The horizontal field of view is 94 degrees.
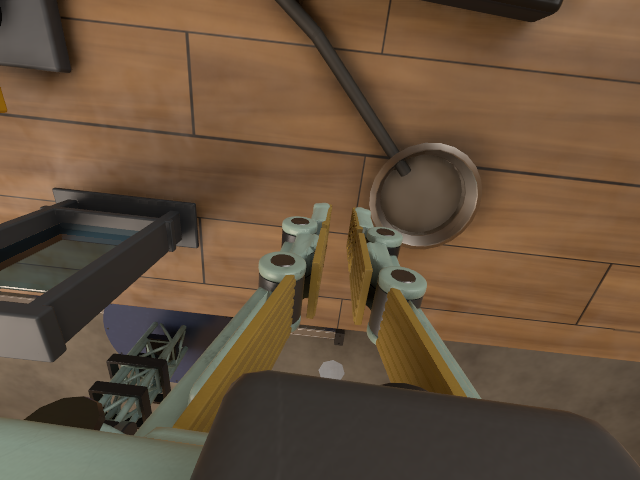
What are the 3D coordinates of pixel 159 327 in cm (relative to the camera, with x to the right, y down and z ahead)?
(-57.7, 31.4, 107.7)

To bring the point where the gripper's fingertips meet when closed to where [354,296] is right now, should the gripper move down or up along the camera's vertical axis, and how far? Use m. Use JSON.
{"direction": "down", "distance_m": 0.030}

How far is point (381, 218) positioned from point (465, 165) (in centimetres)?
9.4

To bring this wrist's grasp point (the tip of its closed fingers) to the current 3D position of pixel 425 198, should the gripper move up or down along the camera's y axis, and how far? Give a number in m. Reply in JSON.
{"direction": "up", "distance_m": 0.043}

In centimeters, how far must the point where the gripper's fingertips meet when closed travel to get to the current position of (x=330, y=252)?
15.3

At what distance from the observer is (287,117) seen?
29.7 centimetres

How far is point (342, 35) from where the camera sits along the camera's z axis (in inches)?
10.52

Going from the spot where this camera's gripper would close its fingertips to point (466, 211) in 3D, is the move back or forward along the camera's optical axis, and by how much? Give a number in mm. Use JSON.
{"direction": "forward", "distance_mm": 103}

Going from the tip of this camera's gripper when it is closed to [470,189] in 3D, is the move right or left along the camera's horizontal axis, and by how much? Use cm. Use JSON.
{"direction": "right", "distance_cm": 13.7}

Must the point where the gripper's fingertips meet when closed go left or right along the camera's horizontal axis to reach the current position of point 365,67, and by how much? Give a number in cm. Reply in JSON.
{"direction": "right", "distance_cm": 2.9}

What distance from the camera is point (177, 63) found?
28.2 centimetres

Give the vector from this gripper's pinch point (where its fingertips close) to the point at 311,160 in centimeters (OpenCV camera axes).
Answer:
(-2.2, -8.2, 10.9)

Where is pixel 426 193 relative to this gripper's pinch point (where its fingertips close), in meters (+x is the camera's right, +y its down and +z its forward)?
(0.100, -0.048, 0.113)

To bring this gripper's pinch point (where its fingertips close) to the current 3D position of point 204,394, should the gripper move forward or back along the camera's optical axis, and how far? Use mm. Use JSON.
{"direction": "back", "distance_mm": 134}

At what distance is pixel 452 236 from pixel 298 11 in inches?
9.83

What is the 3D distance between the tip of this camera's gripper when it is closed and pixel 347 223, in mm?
138

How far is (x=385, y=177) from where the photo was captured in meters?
0.304

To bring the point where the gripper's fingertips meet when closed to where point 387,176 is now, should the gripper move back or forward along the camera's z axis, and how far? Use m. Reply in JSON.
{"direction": "forward", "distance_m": 0.101}

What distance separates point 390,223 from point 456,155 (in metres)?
0.092

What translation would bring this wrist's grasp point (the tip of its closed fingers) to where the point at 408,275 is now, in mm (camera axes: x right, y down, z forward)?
(26, 17, -73)
